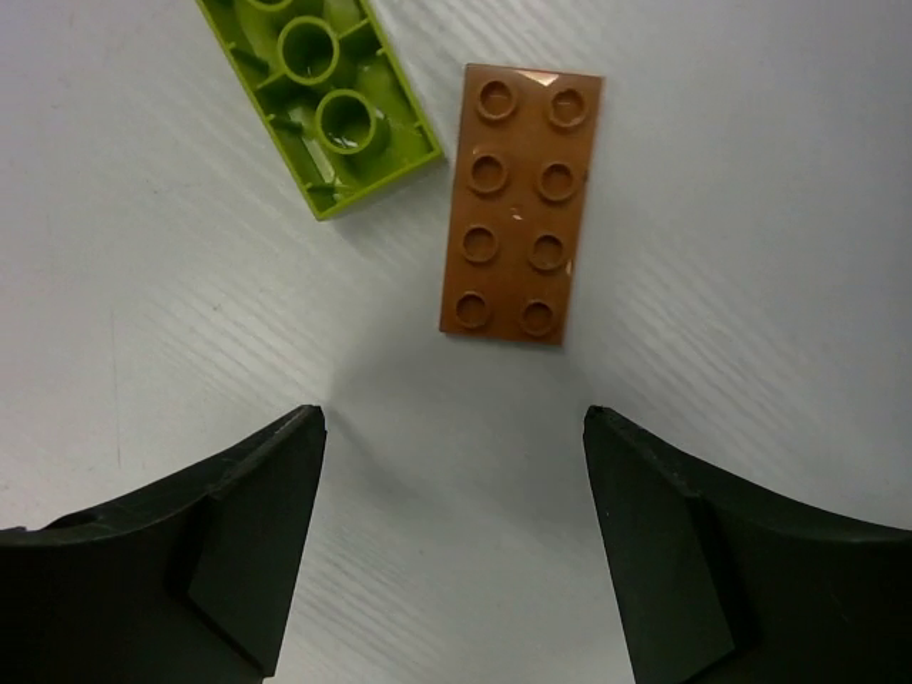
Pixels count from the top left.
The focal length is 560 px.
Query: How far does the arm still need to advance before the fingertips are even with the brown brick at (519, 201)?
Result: approximately 0.03 meters
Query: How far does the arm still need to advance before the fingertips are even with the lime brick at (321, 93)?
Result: approximately 0.05 meters
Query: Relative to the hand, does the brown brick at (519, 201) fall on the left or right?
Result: right
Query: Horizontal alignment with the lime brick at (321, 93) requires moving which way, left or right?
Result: left
